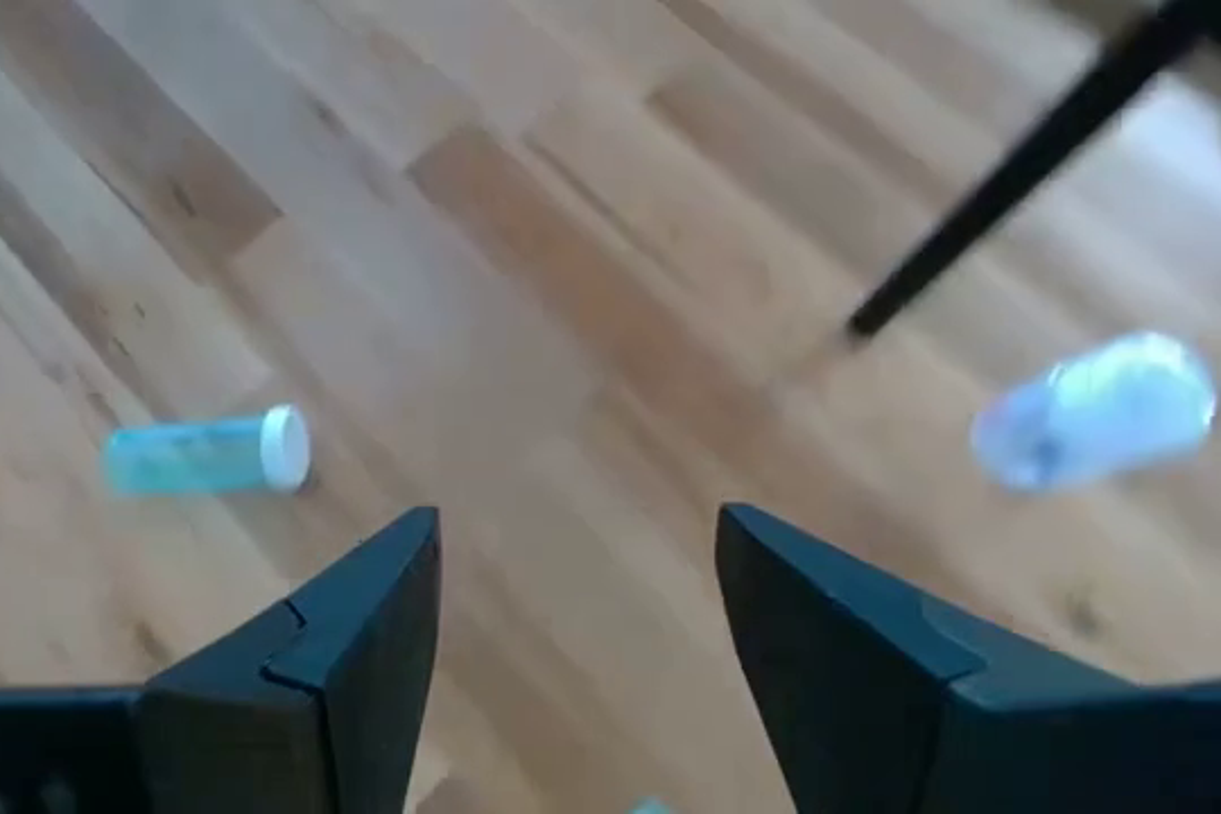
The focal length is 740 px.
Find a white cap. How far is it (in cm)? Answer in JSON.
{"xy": [283, 426], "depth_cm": 24.3}
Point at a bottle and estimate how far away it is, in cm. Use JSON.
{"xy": [1111, 414], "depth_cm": 20.1}
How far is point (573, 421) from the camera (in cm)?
26.1
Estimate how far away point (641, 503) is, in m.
0.252
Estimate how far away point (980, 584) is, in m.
0.241
